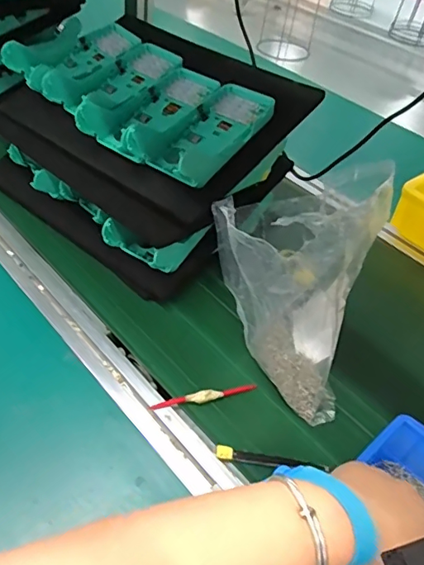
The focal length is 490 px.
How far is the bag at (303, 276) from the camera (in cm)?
48.1
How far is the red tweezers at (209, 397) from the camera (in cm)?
49.3
